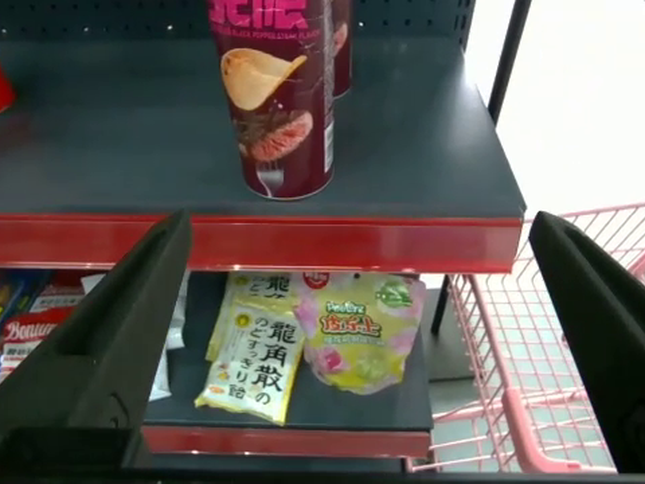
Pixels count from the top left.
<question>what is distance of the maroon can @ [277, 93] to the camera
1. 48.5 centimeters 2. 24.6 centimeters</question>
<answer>2</answer>
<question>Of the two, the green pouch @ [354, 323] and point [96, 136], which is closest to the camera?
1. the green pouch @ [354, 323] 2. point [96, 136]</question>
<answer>2</answer>
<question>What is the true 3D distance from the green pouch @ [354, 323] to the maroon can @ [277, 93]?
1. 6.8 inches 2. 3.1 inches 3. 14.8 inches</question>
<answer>3</answer>
